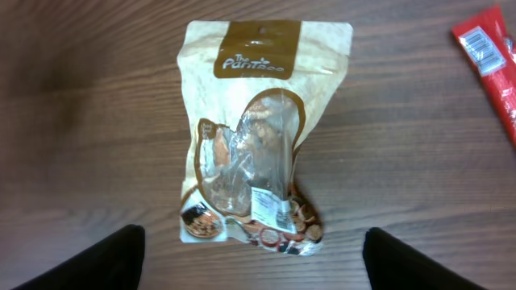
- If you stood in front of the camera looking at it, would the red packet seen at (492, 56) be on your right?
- No.
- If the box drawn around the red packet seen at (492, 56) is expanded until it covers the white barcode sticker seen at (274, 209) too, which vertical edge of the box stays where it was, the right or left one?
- Right.
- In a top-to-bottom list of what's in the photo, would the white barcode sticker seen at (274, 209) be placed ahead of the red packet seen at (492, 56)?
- No.
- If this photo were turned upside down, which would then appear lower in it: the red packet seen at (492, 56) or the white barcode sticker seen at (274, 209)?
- The red packet.
